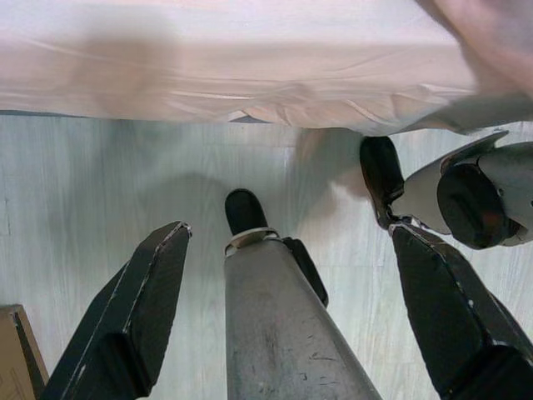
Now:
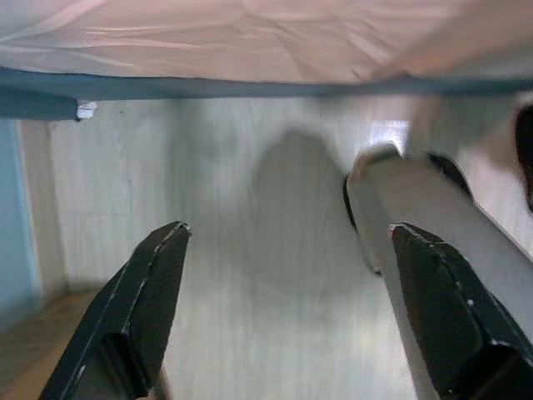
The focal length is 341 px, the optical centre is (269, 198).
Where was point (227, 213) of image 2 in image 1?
[107, 230]
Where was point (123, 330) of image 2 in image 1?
on the gripper
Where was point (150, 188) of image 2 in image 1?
[20, 205]
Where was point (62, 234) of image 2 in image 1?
out of view
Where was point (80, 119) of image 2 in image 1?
out of view
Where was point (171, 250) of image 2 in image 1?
on the gripper
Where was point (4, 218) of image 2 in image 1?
out of view
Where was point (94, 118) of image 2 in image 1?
out of view
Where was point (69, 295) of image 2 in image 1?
out of view
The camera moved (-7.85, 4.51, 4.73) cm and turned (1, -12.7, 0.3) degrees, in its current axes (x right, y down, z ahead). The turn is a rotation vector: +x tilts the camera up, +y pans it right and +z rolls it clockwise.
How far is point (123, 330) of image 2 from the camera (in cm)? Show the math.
Same point in image 1: it moves with the camera, so can't triangulate
Depth ≈ 6.8 cm
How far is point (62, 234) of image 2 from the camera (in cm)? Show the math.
Same point in image 1: out of view, so can't triangulate
Depth ≈ 66.1 cm
